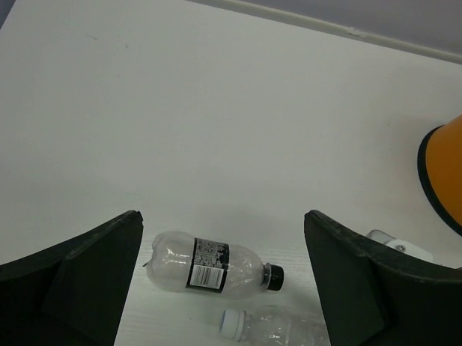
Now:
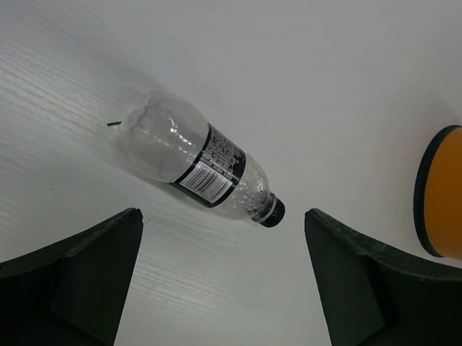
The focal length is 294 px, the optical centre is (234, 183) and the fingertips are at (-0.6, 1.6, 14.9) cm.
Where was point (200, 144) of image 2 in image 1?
[191, 254]
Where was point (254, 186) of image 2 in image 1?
[243, 264]
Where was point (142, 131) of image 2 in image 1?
[155, 261]
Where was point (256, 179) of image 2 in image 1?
[242, 259]
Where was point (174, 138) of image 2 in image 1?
[173, 257]
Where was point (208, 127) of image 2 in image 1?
[194, 241]
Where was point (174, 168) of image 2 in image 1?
[182, 276]
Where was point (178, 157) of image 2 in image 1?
[180, 268]
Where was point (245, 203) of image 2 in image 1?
[243, 279]
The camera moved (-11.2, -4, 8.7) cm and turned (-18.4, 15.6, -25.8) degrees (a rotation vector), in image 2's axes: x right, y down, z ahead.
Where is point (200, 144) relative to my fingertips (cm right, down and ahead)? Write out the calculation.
Same point in image 1: (191, 254)
Lens distortion: small
Corrected for the turn = (191, 254) rotated by (18.4, -15.6, 25.8) degrees = (99, 116)
Disparity in x = 99 - 200 = -101 px
Pixels from centre = 99 - 234 = -135 px
Depth = (focal length * move right - pixels from centre * move ahead) / disparity = (294 * (-11.2) - (-135) * 8.7) / (-101) = (-3292.8 - (-1174.5)) / (-101) = -2118.3 / (-101) = 21.0 cm
Right of the camera = (x - centre x) * depth / focal length = (200 - 234) * 21.0 / 294 = -2.4 cm
Down from the camera = (y - centre y) * depth / focal length = (144 - 183) * 21.0 / 294 = -2.8 cm
From the fingertips = (right, down, depth) - fingertips = (-2.4, -2.8, 21.0) - (-0.6, 1.6, 14.9) = (-1.8, -4.4, 6.1) cm
Would the fingertips close on that exact spot? no
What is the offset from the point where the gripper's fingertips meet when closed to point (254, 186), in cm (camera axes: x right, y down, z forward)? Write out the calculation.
Same point in image 1: (243, 264)
Lens distortion: small
Corrected for the turn = (243, 264) rotated by (18.4, -15.6, 25.8) degrees = (149, 149)
Disparity in x = 149 - 254 = -105 px
Pixels from centre = 149 - 234 = -85 px
Depth = (focal length * move right - pixels from centre * move ahead) / disparity = (294 * (-11.2) - (-85) * 8.7) / (-105) = (-3292.8 - (-739.5)) / (-105) = -2553.3 / (-105) = 24.3 cm
Right of the camera = (x - centre x) * depth / focal length = (254 - 234) * 24.3 / 294 = 1.7 cm
Down from the camera = (y - centre y) * depth / focal length = (186 - 183) * 24.3 / 294 = 0.2 cm
From the fingertips = (right, down, depth) - fingertips = (1.7, 0.2, 24.3) - (-0.6, 1.6, 14.9) = (2.3, -1.4, 9.4) cm
Would the fingertips close on that exact spot? no
